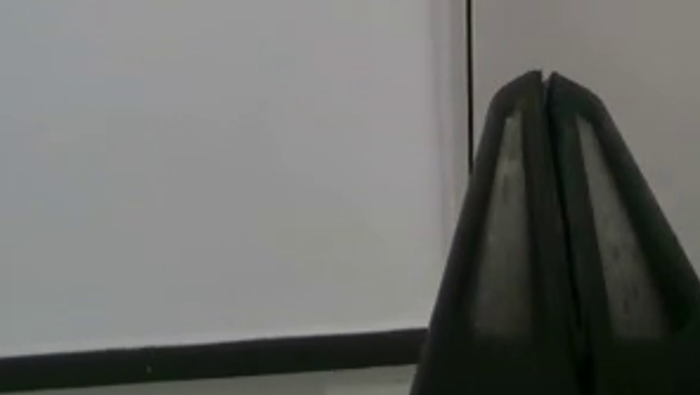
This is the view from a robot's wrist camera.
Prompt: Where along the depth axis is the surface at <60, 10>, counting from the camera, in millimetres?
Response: 651 millimetres.

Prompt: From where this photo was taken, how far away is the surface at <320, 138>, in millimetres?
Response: 724 millimetres.

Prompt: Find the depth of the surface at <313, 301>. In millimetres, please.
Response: 874 millimetres.

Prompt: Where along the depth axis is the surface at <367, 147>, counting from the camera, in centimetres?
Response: 72.8 centimetres.

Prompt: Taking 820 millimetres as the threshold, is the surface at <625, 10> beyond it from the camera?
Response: No.

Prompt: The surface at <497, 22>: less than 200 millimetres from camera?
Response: No.

